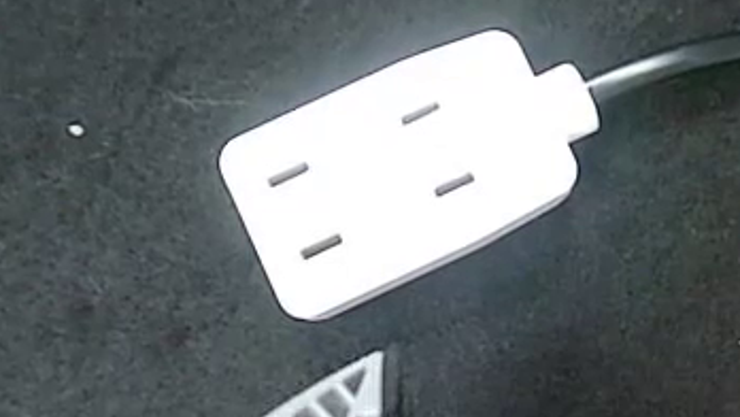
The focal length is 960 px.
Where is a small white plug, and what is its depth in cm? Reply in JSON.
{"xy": [411, 167], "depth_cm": 14.3}
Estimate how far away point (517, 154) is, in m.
0.144
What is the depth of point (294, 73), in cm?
16.3
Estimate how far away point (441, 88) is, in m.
0.145
